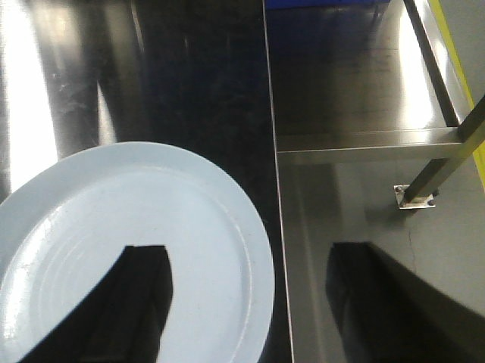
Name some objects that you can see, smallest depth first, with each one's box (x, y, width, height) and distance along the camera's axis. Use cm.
1. white plate: [0, 142, 274, 221], 25.4 cm
2. metal table frame: [277, 0, 208, 207], 74.5 cm

